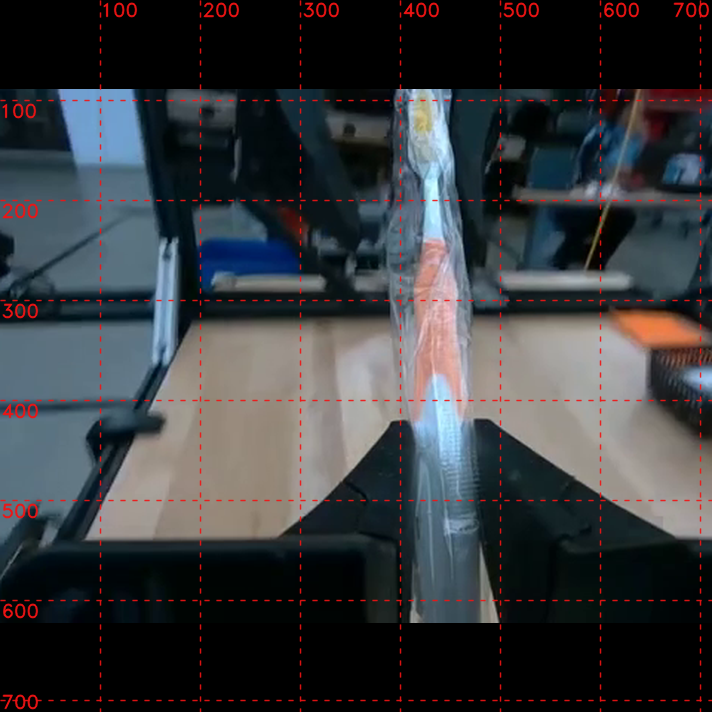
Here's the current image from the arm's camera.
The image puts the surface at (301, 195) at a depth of 7.6 inches.
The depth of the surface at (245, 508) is 14.4 inches.
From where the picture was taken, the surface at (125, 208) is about 170.7 inches away.
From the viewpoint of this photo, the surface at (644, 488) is 15.0 inches away.
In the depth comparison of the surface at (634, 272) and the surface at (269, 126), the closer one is the surface at (269, 126).
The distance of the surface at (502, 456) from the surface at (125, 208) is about 192.6 inches.
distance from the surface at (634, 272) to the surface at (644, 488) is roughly 142.2 inches
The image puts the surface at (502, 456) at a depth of 3.3 inches.
